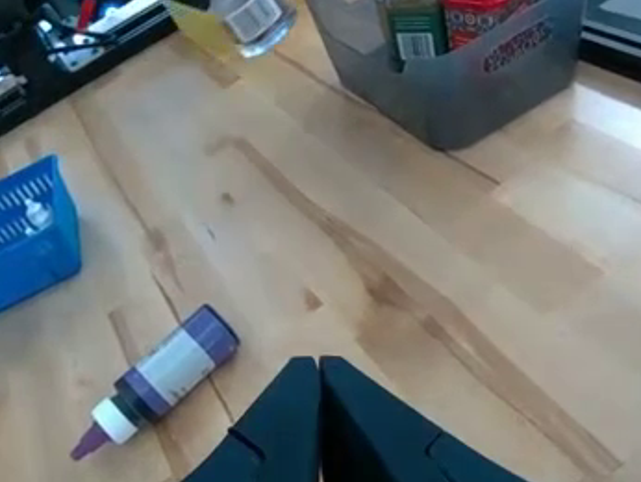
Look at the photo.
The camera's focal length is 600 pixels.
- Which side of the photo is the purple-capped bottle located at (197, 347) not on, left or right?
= right
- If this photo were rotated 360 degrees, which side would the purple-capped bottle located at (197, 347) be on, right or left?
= left
